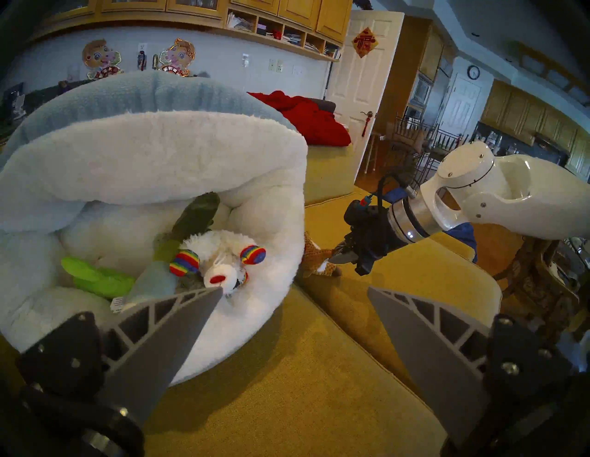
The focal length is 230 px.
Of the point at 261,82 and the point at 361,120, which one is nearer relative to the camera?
the point at 261,82

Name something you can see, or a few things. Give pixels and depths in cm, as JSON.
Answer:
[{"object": "long tube", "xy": [194, 217], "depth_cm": 31.7}, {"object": "green cactus", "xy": [95, 277], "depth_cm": 24.5}]

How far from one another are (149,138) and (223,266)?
16.0cm

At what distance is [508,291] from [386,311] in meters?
1.795

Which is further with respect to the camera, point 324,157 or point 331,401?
point 324,157

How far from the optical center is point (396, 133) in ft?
10.178

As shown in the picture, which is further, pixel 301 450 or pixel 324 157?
pixel 324 157

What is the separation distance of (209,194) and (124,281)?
17.2cm

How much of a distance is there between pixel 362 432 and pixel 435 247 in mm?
629

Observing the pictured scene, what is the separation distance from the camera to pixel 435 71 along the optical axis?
3.129m

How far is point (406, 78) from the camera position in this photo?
9.653ft

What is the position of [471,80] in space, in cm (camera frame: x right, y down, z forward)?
(345.2, -291.8, 355.8)

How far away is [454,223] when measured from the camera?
308mm

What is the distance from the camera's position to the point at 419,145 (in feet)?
9.597

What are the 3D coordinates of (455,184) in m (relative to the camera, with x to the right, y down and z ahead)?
(0.209, -0.058, 0.271)

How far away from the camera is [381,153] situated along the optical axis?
3490 millimetres

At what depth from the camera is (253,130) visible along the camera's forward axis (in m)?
0.280

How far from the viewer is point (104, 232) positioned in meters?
0.327
